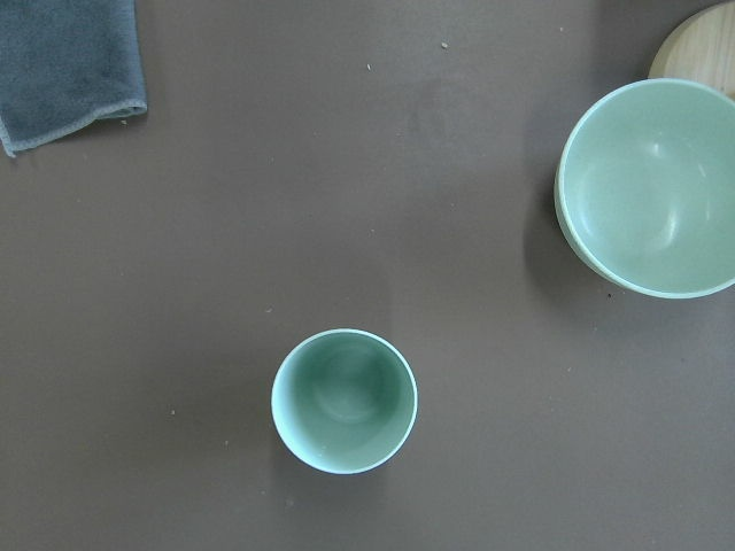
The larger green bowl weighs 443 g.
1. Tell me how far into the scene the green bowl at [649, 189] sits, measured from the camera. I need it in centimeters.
around 36.3 cm
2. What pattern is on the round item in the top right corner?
Light wood grain
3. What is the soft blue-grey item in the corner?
A cloth
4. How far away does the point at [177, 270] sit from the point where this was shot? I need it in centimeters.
around 37.3 cm
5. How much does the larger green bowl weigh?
The larger green bowl weighs 443 g.
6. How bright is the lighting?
Fairly dim, with soft shadows
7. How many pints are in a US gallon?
There are 8 pints in a US gallon.
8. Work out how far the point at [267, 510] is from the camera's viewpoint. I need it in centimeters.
around 35.8 cm
